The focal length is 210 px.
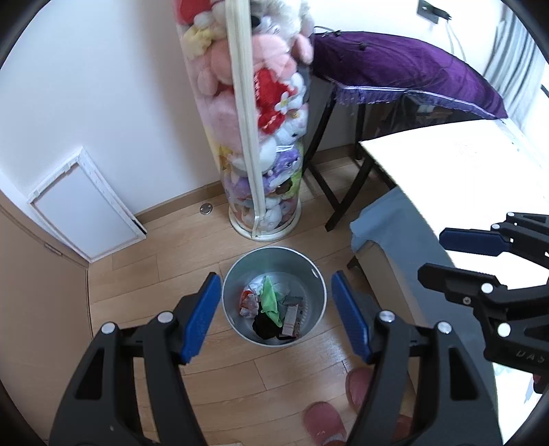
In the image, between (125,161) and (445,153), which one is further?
(125,161)

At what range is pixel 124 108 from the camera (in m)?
0.427

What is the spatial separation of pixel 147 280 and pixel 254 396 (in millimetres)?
602

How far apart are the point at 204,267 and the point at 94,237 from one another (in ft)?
1.813

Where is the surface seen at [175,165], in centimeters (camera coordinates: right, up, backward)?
(-37.1, 21.0, -69.8)

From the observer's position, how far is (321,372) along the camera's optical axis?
1.814 ft

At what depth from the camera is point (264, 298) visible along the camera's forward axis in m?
0.640

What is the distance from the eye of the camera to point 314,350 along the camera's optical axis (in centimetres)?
59.3

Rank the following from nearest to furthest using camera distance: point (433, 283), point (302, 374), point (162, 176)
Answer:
point (433, 283) → point (302, 374) → point (162, 176)

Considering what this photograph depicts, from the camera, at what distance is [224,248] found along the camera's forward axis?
0.787 metres

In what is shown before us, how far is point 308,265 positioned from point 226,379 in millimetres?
492

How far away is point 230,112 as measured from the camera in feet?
1.162

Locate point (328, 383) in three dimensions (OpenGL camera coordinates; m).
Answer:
(0.174, -0.533, -0.531)

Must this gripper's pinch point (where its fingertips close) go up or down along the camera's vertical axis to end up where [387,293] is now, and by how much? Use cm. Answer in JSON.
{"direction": "down", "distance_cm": 15.6}

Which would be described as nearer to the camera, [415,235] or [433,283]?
[433,283]

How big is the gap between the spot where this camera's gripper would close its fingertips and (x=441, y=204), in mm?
304

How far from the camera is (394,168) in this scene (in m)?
0.298

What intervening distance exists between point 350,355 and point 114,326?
28.61 inches

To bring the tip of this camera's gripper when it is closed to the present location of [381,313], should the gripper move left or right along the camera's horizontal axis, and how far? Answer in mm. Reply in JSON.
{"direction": "right", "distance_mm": 44}

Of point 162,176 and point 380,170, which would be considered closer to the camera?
point 162,176

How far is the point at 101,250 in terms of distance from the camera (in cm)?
75.1

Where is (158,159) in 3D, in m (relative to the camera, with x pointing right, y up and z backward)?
(-0.416, 0.225, -0.638)

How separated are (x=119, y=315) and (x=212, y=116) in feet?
2.768

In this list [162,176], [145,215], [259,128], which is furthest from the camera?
[145,215]

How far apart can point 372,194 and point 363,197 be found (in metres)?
0.052

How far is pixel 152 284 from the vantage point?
714 millimetres

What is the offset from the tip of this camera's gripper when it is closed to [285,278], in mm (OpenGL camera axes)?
(32, -150, -550)
